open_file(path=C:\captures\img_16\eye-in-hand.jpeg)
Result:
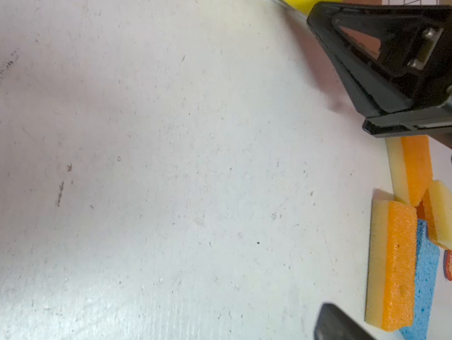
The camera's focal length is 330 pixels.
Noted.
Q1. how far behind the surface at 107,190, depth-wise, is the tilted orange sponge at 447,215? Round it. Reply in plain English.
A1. I'd say 13 inches.

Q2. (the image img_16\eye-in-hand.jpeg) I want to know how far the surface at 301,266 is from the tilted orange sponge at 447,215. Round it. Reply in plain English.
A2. They're about 11 inches apart.

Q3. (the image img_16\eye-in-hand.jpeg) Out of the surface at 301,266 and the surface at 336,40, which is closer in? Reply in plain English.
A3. That would be the surface at 336,40.

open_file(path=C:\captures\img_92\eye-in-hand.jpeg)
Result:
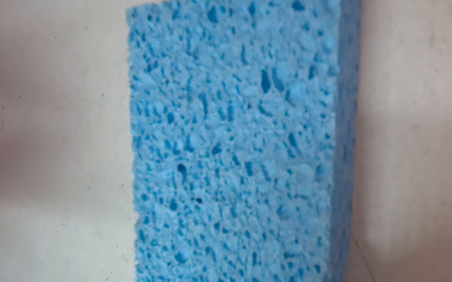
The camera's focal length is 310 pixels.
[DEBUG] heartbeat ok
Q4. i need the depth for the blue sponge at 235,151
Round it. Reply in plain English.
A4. Approximately 4 inches.

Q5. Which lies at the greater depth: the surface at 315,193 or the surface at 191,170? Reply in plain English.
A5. The surface at 191,170 is further away.

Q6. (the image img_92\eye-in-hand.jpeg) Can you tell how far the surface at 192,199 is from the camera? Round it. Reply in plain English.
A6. I'd estimate 4 inches.

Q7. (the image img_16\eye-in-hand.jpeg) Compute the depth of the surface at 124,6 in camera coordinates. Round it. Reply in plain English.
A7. Looks like 6 inches.

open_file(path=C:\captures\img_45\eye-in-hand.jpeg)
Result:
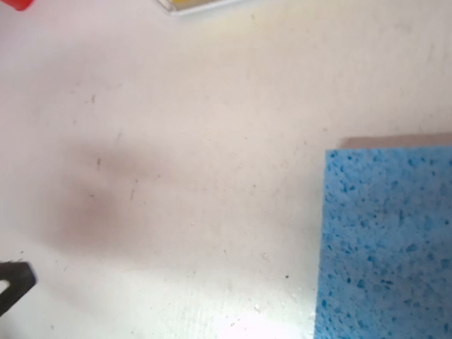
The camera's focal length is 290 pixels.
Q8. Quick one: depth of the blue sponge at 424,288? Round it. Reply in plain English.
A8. Roughly 5 inches.

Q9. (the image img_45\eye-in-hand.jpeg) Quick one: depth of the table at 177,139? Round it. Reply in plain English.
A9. The table at 177,139 sits about 9 inches away.

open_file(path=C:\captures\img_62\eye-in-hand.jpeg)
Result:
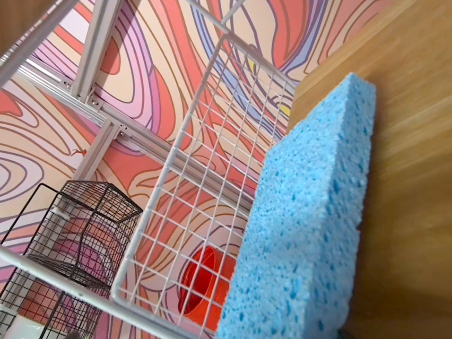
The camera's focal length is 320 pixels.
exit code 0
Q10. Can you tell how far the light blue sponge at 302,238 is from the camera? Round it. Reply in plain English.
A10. Around 5 inches.

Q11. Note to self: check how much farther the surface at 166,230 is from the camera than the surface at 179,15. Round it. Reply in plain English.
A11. 8 inches.

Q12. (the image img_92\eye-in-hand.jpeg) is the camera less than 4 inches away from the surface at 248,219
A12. yes

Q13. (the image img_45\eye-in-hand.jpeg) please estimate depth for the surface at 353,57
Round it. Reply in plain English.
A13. Looks like 7 inches.

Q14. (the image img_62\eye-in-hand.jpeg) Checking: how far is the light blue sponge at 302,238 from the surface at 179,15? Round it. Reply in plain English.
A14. 17 inches

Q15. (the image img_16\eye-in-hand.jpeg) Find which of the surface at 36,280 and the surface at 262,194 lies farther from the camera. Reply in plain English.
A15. That would be the surface at 262,194.

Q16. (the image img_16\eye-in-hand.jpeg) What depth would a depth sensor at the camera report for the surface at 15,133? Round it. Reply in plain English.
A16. I'd estimate 5 inches.

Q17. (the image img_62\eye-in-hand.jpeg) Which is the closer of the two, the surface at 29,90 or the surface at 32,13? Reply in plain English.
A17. It looks like the surface at 32,13 is nearer.

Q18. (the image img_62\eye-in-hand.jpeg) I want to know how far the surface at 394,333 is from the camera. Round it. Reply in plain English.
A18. 4 inches, roughly.

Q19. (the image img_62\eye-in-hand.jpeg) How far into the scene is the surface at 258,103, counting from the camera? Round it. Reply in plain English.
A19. I'd estimate 22 inches.

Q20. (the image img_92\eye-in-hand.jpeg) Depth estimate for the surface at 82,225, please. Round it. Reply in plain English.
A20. Depth: 7 inches.

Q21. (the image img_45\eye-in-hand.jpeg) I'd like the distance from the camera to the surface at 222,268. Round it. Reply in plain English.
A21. The surface at 222,268 sits about 8 inches away.

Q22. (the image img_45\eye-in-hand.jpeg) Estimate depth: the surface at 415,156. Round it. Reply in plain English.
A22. Estimated at 5 inches.

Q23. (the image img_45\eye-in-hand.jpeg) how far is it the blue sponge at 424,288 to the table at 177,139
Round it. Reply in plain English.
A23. The distance is about 7 inches.

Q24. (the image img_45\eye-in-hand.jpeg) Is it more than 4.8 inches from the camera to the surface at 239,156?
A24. yes

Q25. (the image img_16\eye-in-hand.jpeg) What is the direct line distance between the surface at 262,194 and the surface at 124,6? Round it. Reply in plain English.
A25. Roughly 6 inches in a straight line.

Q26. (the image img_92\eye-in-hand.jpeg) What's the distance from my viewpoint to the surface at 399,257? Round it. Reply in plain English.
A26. Somewhere near 3 inches.

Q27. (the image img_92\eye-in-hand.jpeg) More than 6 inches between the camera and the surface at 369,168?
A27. no

